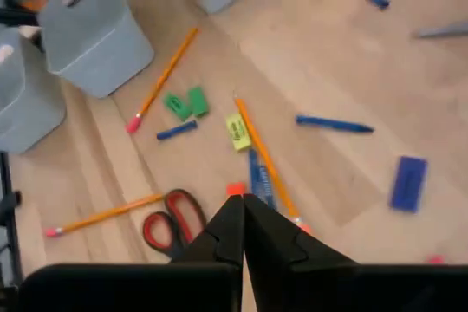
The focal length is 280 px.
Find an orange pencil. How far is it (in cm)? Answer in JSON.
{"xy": [55, 232], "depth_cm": 37.4}
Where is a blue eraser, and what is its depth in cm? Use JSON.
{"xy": [412, 170], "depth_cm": 24.4}
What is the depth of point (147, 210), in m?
0.339
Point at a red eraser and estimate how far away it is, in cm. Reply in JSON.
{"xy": [132, 126], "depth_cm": 39.4}
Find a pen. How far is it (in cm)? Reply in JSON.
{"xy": [308, 120], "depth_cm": 29.5}
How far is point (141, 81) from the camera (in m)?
0.427
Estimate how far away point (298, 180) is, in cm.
28.1
